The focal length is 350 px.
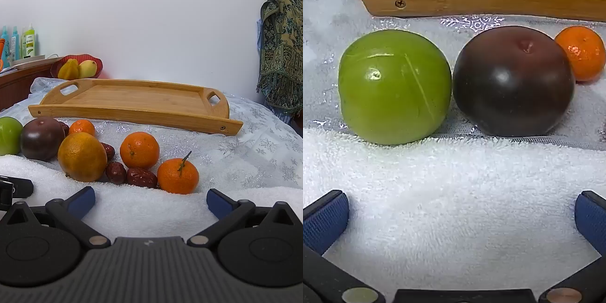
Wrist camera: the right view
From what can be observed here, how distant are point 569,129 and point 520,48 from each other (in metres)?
0.06

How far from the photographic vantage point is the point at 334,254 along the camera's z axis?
5.30 inches

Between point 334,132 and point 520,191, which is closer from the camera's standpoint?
point 520,191

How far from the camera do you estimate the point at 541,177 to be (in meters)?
0.15

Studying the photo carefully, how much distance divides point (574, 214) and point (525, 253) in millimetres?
26

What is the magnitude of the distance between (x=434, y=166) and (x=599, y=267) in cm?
10.0

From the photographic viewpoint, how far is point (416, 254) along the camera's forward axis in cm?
13.5

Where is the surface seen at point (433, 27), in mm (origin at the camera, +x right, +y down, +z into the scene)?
(-15, -89, 241)

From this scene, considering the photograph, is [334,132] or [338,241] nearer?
[338,241]

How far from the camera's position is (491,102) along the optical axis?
16.8 cm

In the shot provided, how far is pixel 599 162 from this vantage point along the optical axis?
0.16 metres

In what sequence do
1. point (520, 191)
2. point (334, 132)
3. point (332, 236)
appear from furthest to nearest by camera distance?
point (334, 132) → point (520, 191) → point (332, 236)

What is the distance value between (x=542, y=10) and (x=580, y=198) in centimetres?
16.1

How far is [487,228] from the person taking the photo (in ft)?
0.46

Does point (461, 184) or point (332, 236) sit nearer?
point (332, 236)

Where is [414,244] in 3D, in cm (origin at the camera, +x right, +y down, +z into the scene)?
(-1.6, 3.8, 13.7)

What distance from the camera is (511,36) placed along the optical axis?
0.567 feet

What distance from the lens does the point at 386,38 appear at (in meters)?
0.15

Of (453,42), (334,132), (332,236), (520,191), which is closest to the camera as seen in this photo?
(332,236)

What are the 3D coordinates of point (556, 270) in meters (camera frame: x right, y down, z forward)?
(0.040, 0.049, 0.131)

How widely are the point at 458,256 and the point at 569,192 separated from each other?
0.06 meters

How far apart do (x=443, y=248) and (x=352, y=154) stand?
0.07m

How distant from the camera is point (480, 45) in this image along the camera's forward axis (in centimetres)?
17.1
